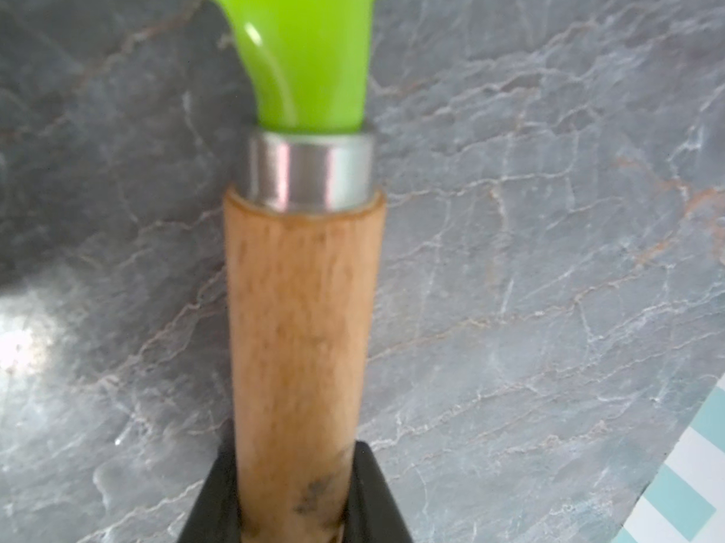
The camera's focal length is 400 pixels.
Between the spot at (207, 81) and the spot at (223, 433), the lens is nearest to the spot at (207, 81).
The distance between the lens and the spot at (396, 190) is 8.3 cm.
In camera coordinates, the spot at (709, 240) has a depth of 14.3 cm.
